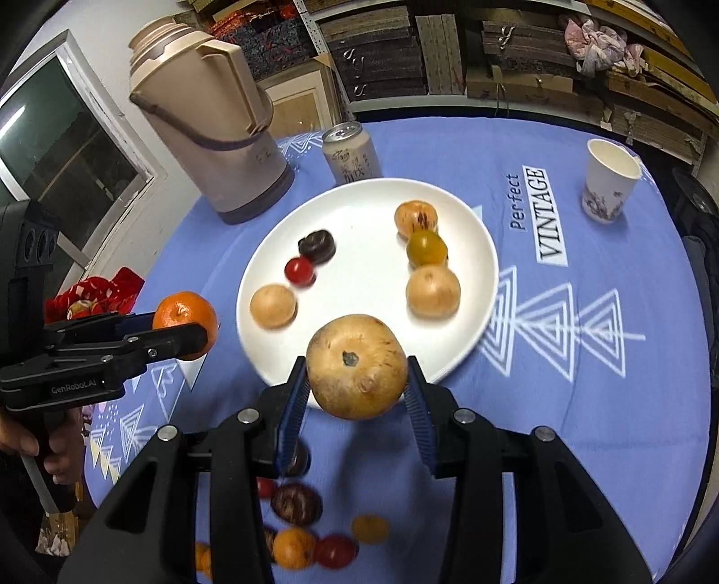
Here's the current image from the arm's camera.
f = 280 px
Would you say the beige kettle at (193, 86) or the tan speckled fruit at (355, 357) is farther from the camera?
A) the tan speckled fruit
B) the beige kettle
B) the beige kettle
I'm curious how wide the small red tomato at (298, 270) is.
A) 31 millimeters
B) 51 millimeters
A) 31 millimeters
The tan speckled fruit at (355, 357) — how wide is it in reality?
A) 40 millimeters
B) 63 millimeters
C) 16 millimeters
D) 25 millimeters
A) 40 millimeters
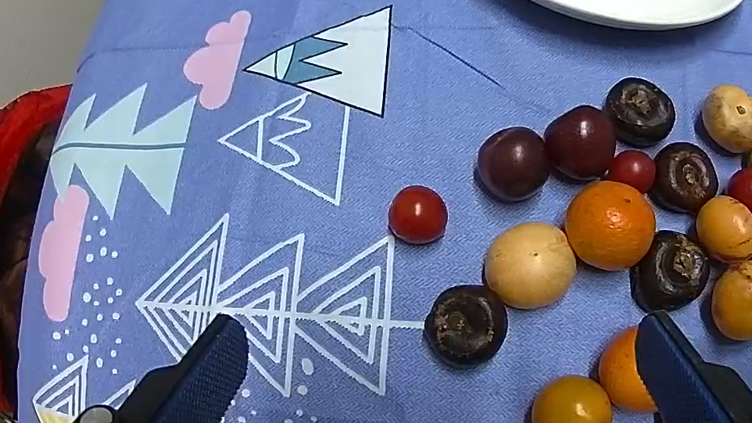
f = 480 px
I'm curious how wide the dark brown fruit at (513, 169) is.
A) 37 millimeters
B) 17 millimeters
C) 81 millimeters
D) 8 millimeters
A) 37 millimeters
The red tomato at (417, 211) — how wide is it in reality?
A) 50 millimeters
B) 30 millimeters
B) 30 millimeters
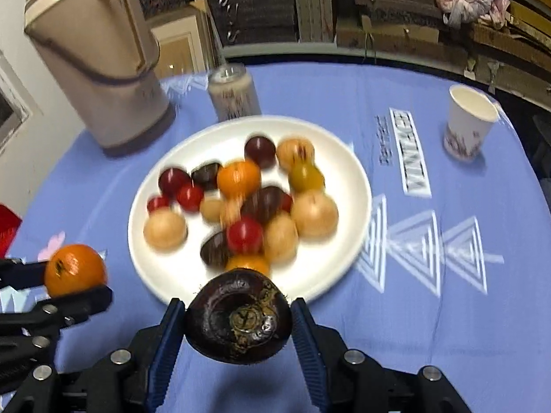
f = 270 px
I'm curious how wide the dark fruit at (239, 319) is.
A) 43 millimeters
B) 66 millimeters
A) 43 millimeters
